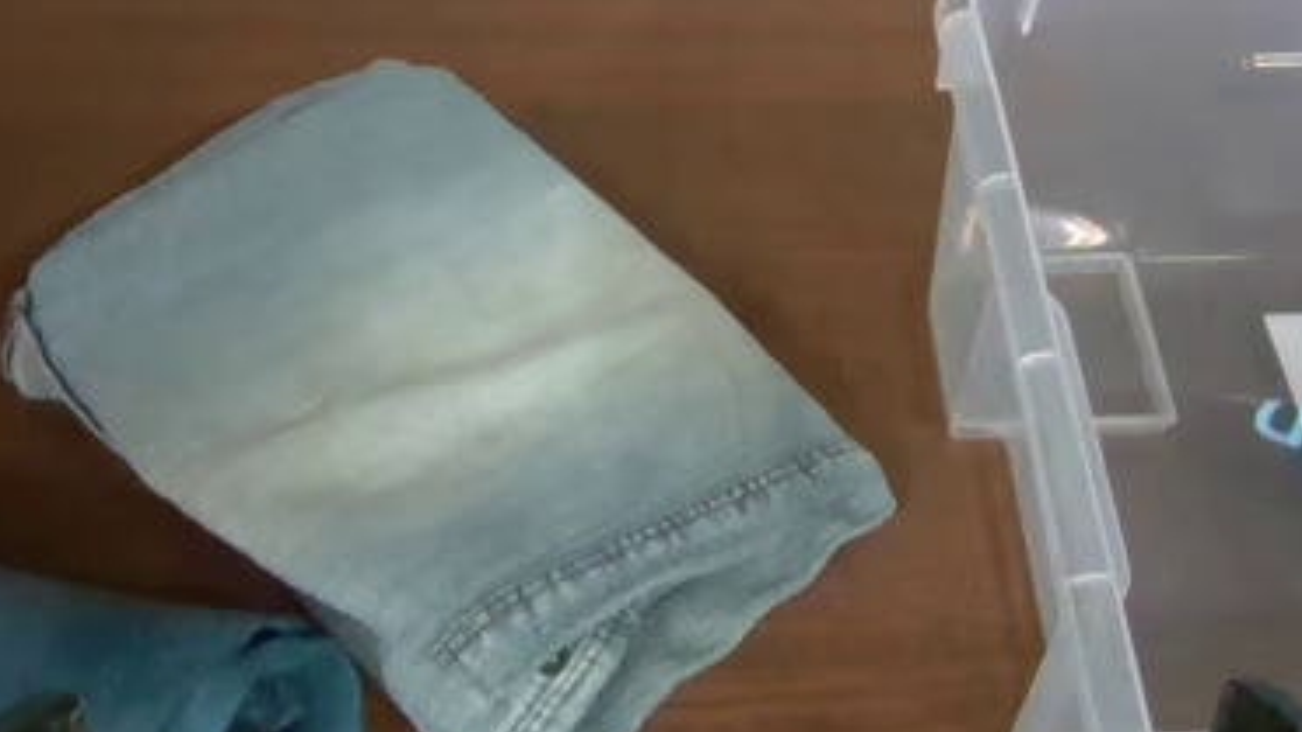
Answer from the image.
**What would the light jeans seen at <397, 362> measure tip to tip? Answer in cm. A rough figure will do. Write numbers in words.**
Twenty-four centimetres

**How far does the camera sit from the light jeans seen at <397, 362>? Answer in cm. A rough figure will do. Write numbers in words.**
Thirty-six centimetres

